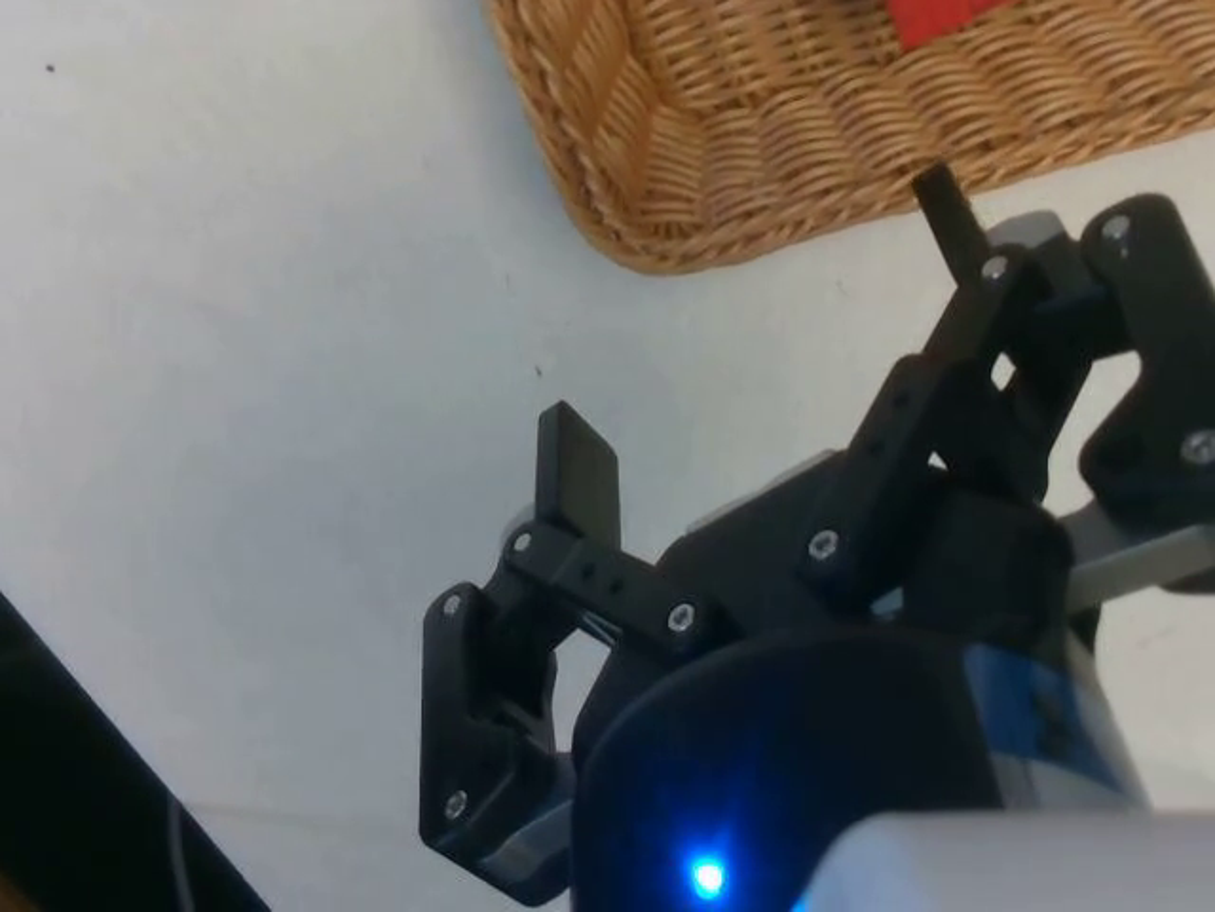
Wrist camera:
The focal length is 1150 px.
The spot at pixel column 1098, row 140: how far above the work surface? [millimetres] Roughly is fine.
It's 58mm up.
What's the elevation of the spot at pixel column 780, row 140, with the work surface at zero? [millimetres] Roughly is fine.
It's 28mm up.
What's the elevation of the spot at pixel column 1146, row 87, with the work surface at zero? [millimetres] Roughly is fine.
It's 47mm up.
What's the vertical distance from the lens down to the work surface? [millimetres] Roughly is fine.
The camera is at 399mm.
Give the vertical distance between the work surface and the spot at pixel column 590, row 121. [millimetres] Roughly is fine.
Its height is 50mm.
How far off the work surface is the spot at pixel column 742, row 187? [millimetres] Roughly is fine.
It's 45mm up.
